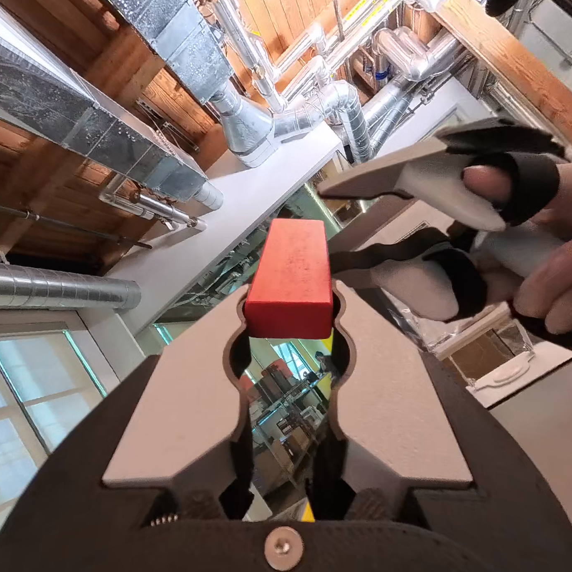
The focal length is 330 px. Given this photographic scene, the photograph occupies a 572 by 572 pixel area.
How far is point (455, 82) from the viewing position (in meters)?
4.103

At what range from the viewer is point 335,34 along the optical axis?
303.7cm

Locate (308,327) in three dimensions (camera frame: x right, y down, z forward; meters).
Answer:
(0.008, 0.016, 0.116)

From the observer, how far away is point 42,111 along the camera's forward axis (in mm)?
1747

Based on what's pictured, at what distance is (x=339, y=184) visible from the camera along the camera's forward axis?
0.498 feet

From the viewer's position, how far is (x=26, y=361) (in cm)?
301.5

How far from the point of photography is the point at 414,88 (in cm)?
372.6

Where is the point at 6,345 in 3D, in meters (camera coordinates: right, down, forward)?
(-2.450, 0.557, 2.980)

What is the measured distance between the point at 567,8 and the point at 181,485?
2490 millimetres

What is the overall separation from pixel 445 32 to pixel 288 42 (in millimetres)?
1488

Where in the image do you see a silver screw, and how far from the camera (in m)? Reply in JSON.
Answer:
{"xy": [282, 554], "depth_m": 0.048}

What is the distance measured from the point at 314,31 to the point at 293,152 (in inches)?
34.69

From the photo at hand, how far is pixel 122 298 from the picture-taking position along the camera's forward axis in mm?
3466

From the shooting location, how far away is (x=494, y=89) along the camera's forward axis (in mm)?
4366
